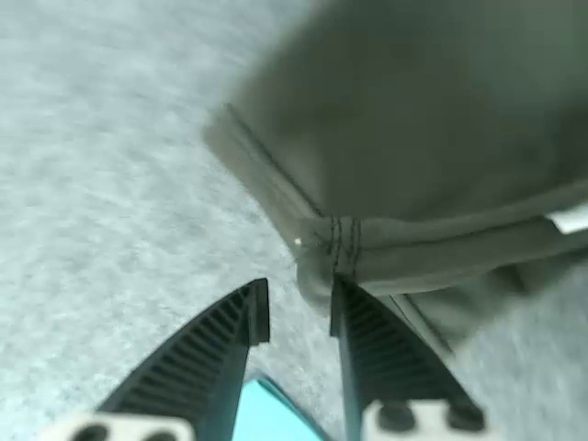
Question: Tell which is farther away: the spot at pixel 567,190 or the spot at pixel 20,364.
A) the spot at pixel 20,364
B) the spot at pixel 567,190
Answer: A) the spot at pixel 20,364

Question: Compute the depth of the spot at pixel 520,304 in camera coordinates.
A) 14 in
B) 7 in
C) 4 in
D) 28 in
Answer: B) 7 in

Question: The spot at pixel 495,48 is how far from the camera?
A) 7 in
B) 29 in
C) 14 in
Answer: A) 7 in

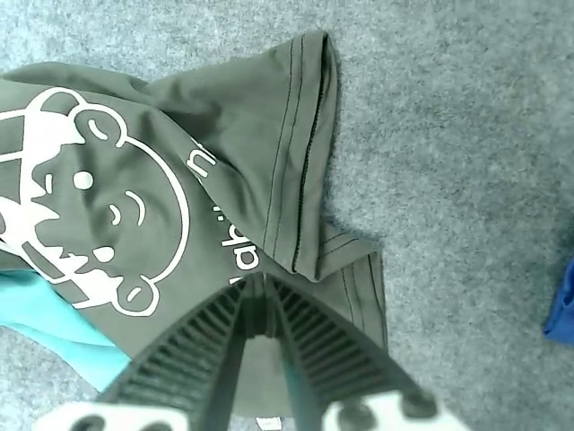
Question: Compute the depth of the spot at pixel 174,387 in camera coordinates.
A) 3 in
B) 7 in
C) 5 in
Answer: A) 3 in

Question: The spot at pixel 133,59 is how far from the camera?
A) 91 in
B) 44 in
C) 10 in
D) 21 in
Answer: C) 10 in

